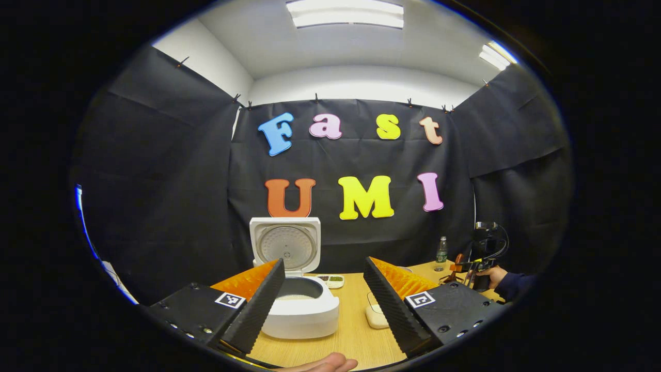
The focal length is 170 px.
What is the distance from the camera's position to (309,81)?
162.8cm

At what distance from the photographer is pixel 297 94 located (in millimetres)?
1602

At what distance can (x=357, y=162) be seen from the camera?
1.053 metres

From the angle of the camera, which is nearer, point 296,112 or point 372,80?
point 296,112

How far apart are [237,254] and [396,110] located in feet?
5.552

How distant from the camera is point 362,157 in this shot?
3.468ft

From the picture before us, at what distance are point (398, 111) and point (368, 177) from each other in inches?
27.98

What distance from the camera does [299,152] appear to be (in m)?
1.054

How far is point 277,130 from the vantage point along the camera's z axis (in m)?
1.062

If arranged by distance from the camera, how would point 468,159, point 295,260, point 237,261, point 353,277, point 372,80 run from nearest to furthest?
point 295,260, point 353,277, point 237,261, point 468,159, point 372,80

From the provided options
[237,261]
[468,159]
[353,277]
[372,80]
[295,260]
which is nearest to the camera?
[295,260]

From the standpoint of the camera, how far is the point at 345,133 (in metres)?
1.081

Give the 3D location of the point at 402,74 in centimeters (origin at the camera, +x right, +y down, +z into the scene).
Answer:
(101.2, -179.4, 156.2)

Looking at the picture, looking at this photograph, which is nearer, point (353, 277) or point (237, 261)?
point (353, 277)

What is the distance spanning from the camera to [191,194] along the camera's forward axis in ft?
2.109

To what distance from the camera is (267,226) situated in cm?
47.7

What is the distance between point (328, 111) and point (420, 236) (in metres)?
1.202

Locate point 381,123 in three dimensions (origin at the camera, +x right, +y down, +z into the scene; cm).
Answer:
(38.7, -55.1, 108.9)

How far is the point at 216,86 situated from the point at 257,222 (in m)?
1.079

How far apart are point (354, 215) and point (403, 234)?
0.358m

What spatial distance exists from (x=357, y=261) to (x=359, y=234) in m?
0.196

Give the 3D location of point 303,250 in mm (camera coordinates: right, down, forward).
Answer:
(-86, 232, 507)

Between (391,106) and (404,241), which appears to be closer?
(404,241)
